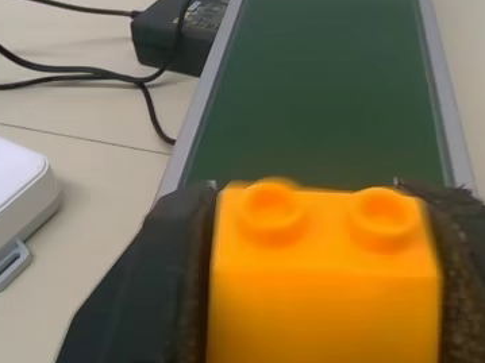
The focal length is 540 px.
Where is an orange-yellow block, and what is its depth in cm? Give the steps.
Pixel: (324, 336)
Edges: (208, 324), (438, 334)
Apparent size = sqrt((438 - 208)**2 + (334 - 324)**2) = 230 px
Physical size ~ 3.1 cm
Distance = focal length * physical size / apparent size = 540 * 3.1 / 230 = 7.3 cm
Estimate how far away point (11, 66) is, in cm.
39.1
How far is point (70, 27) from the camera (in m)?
0.431
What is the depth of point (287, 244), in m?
0.074
